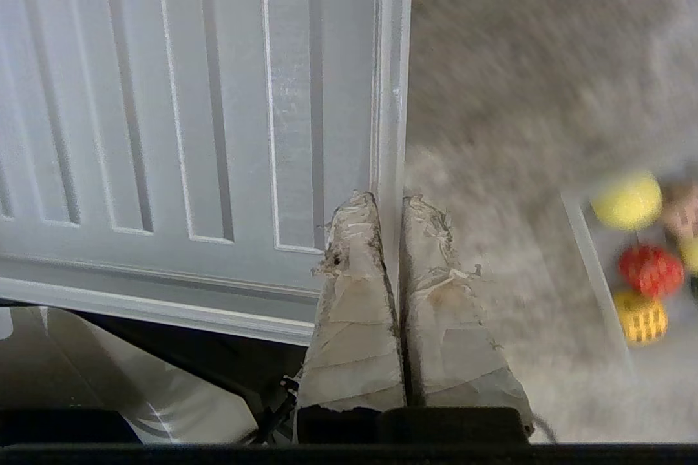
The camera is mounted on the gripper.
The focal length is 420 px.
How wide is the yellow dice @ (642,316), for grasping purposes? -> 2.0 inches.
Estimate, in the real 3D scene, the distance from the red dice @ (650,269) to the yellow dice @ (642,316). -> 2.3 inches.
